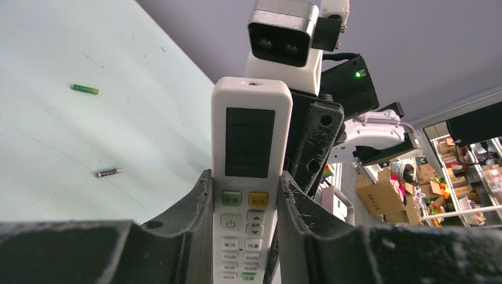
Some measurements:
gripper to the batteries at (109, 173): go left or go right?

left

Teleop check — nudging the hand 90 mm forward, would it still be short of the batteries at (109, 173)?

yep

